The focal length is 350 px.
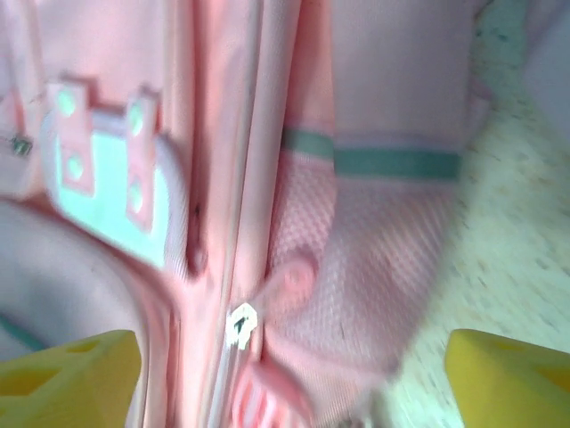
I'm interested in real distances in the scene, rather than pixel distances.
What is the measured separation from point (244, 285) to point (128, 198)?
7.0 centimetres

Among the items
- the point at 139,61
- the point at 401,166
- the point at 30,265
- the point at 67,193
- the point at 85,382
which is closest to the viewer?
the point at 85,382

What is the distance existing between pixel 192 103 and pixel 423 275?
11.0 centimetres

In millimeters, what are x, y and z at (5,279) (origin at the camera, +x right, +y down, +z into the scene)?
(-198, 44, 243)

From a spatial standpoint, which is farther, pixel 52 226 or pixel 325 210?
pixel 52 226

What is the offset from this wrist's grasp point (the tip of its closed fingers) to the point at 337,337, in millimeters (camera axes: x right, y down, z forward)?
(17, 8, 30)

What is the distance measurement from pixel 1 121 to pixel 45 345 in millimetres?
146

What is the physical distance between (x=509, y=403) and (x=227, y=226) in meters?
0.101

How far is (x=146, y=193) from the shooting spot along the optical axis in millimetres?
151

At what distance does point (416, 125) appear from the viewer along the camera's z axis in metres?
0.104

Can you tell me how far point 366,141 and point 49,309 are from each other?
0.221 meters

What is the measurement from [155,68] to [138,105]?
0.057 ft

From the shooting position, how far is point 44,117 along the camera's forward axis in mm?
187

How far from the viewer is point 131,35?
151mm

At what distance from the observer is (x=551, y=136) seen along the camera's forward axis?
0.122 metres

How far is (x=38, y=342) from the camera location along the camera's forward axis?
232mm

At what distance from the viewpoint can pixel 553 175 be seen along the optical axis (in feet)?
0.402

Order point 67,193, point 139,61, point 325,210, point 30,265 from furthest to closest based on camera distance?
point 30,265 > point 67,193 > point 139,61 > point 325,210

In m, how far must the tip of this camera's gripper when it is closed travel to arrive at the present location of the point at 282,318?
0.042

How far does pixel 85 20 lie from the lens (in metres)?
0.164

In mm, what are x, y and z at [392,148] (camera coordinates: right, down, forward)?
(32, -21, 107)

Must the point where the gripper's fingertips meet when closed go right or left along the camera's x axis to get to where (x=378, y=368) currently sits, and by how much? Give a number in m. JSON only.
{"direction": "right", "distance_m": 0.033}

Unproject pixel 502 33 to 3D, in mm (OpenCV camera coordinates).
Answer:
(82, -69, 130)

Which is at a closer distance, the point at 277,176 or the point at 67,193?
the point at 277,176

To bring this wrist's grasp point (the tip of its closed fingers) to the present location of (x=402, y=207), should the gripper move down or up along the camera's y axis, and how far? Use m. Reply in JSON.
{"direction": "up", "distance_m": 0.038}

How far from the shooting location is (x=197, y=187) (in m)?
0.145

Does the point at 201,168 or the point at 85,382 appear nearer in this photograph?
the point at 85,382
